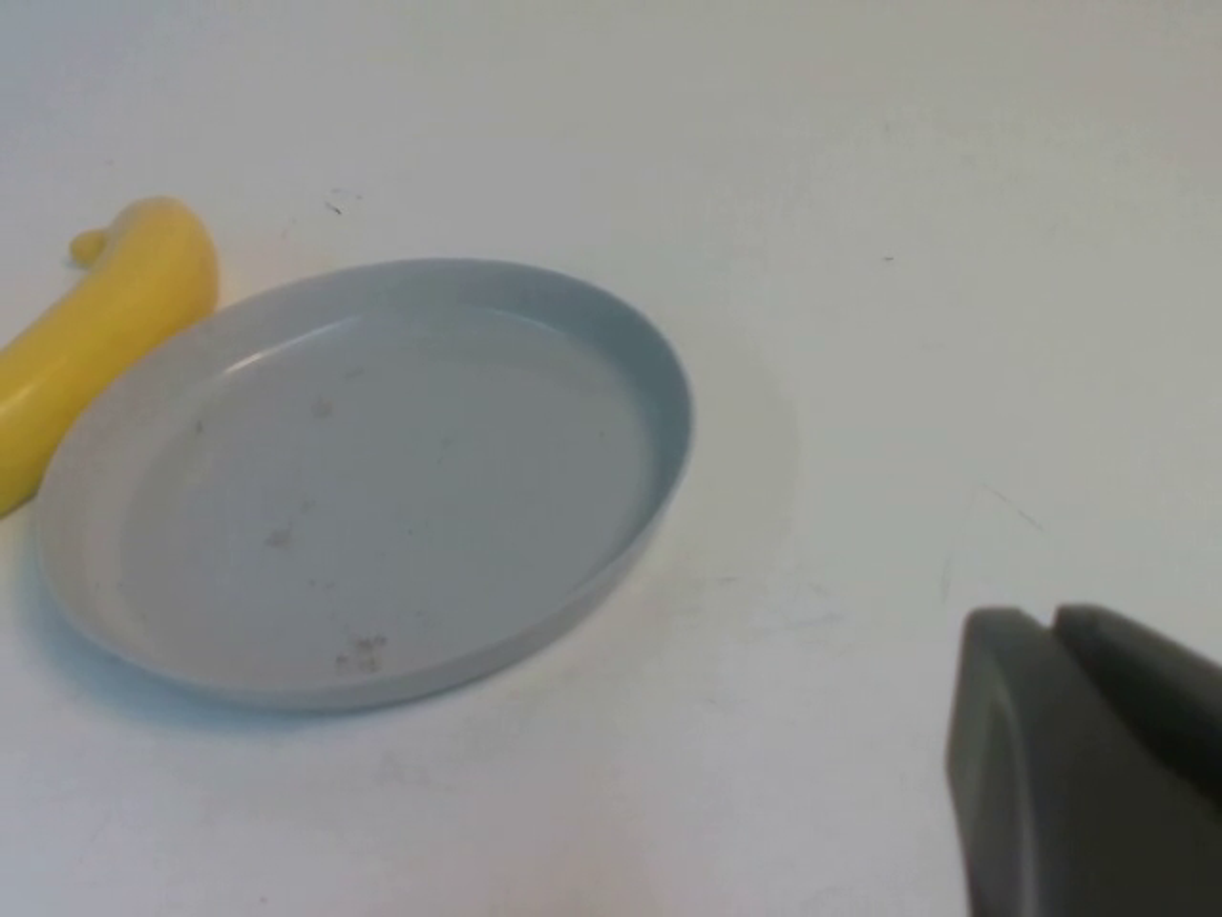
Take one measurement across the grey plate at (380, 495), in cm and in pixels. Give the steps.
True span ≈ 18.5 cm
Opposite edges: (44, 578), (689, 397)
Span in pixels = sqrt((689 - 44)^2 + (578 - 397)^2) = 670 px
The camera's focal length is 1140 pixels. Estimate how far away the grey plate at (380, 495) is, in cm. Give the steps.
Distance from the camera = focal length * true span / span in pixels = 1140 * 18.5 / 670 = 31.5 cm
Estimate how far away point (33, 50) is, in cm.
61.1
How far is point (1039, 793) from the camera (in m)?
0.082
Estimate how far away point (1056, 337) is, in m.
0.370
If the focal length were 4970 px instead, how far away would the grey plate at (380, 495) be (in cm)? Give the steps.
Distance from the camera = focal length * true span / span in pixels = 4970 * 18.5 / 670 = 137.2 cm
